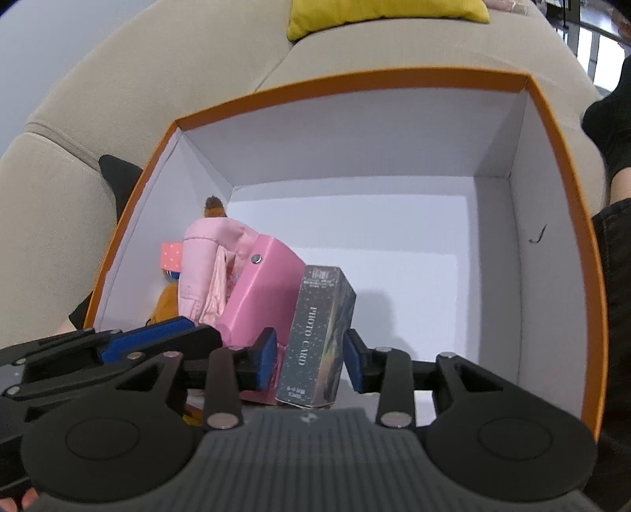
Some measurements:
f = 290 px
distant one of the point at (326, 256), the point at (280, 243): the point at (326, 256)
distant one of the point at (418, 190), the point at (366, 131): the point at (418, 190)
distant one of the point at (224, 110), the point at (155, 75): the point at (155, 75)
the point at (142, 256) depth from viewpoint: 8 in
estimated 3D distance, the point at (224, 110) to the point at (366, 131): 5 in
